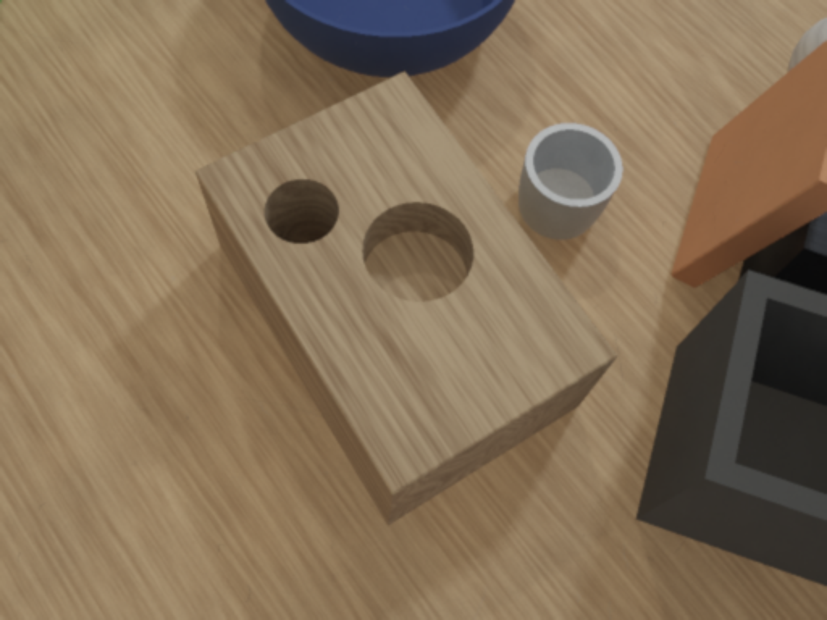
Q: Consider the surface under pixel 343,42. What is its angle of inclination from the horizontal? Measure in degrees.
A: 86
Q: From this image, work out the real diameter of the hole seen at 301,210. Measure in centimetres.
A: 2.1
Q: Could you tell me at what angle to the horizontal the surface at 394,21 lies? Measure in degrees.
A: 0
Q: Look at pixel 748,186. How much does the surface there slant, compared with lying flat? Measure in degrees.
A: 77
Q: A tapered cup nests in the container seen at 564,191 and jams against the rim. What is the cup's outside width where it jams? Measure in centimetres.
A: 2.6
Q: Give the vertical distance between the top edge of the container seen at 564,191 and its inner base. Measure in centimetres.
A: 2.2
